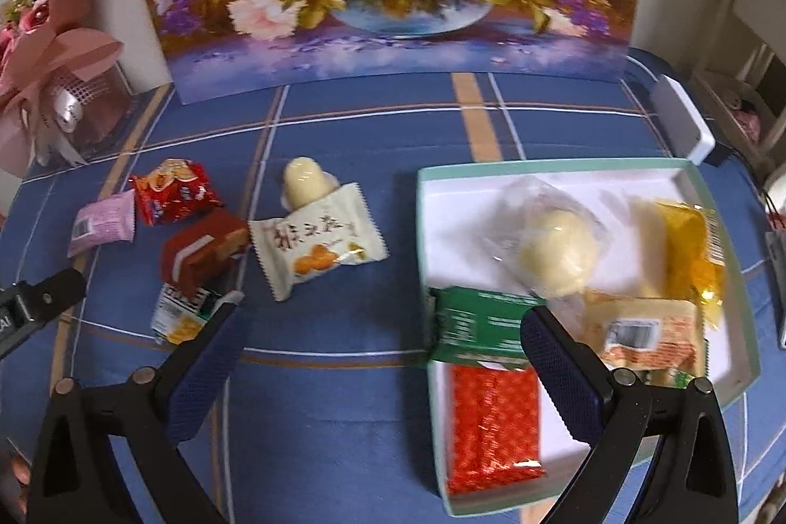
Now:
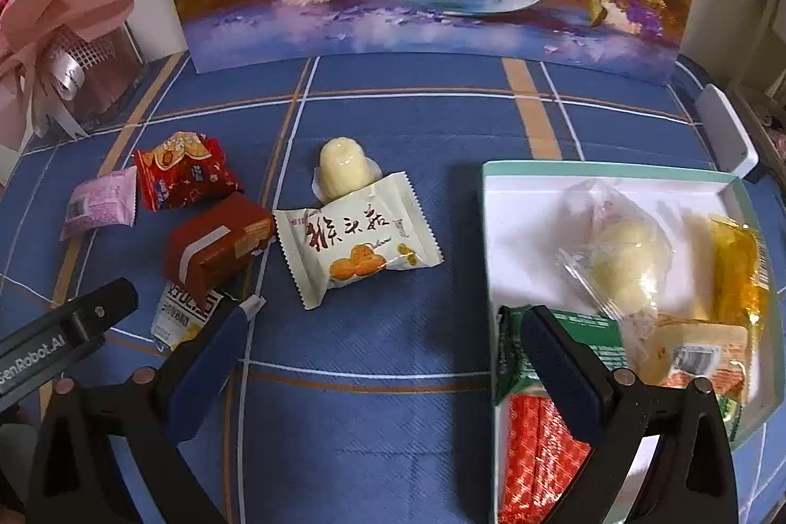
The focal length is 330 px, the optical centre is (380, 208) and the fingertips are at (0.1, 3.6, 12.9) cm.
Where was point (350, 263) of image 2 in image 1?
[309, 260]
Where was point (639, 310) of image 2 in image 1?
[567, 288]
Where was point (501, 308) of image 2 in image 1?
[431, 290]
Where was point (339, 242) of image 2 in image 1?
[300, 243]
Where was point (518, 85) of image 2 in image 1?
[465, 97]
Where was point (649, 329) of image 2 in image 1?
[580, 306]
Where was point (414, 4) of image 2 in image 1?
[367, 31]
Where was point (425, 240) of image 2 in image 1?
[372, 238]
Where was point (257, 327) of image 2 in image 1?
[238, 318]
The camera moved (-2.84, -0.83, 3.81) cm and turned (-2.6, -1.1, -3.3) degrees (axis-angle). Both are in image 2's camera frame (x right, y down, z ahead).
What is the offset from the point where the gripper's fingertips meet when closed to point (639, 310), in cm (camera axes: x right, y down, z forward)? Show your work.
Same point in image 1: (567, 288)
Lens distortion: too large to triangulate
Depth ~ 13.8 cm
Right of the camera ~ 14.7 cm
Down from the camera ~ 5.8 cm
Offset = (right, down, depth) - fingertips = (14.7, 5.8, 13.8) - (0.1, 3.6, 12.9) = (14.6, 2.2, 0.9) cm
If I closed now, would that point be between the fingertips? no
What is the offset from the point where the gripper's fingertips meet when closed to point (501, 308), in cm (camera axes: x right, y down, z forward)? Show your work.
Same point in image 1: (431, 290)
Lens distortion: too large to triangulate
Depth ~ 14.6 cm
Right of the camera ~ 5.9 cm
Down from the camera ~ 4.8 cm
Offset = (right, down, depth) - fingertips = (5.9, 4.8, 14.6) - (0.1, 3.6, 12.9) = (5.8, 1.2, 1.7) cm
If I closed now, would that point be between the fingertips? no
